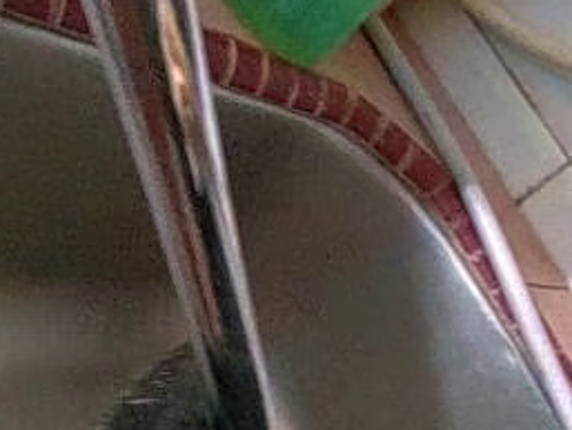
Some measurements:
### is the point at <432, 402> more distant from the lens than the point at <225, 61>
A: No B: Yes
B

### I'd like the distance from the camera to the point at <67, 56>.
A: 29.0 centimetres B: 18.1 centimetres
A

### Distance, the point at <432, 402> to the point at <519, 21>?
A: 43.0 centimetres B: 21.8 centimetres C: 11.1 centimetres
B

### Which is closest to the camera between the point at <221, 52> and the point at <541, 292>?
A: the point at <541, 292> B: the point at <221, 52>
B

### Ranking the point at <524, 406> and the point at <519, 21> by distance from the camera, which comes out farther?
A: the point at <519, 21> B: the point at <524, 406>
A

